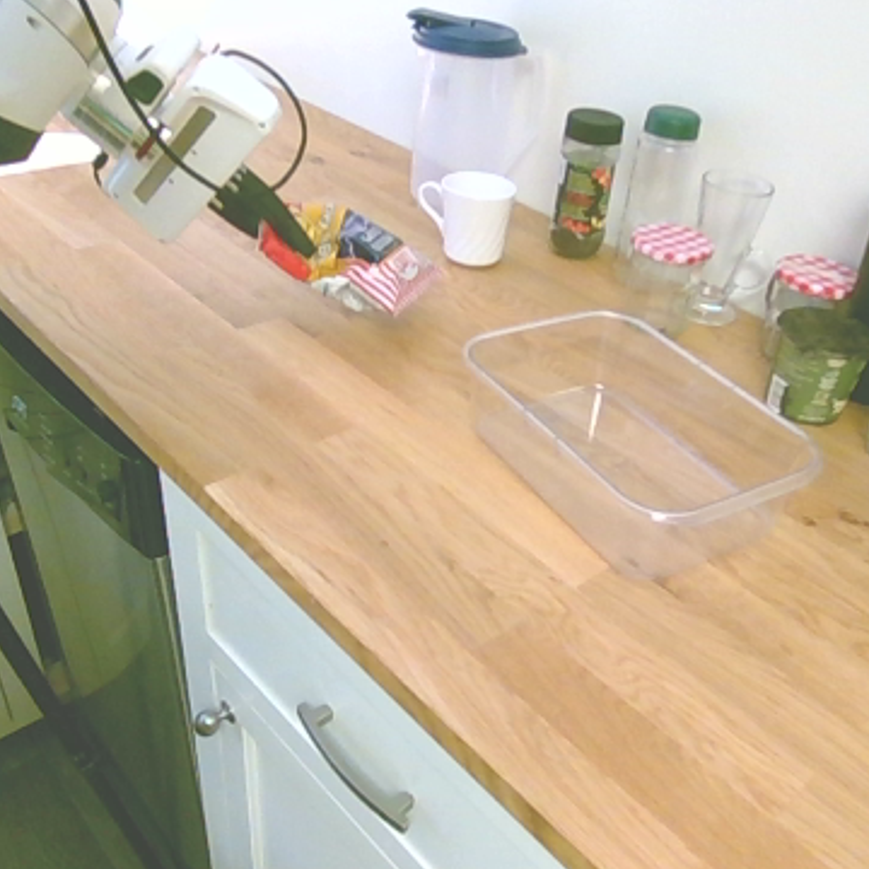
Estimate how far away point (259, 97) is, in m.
0.772
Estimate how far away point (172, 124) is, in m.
0.784
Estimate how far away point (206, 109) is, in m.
0.772
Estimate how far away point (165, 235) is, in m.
0.892
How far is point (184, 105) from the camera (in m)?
0.765
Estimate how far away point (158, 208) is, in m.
0.867
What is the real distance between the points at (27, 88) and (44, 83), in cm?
1.3
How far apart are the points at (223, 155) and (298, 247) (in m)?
0.107
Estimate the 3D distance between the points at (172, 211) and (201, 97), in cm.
13.8
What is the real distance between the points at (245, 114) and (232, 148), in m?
0.040
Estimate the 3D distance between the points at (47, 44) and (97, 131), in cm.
12.1
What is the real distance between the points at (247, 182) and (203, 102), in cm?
8.7
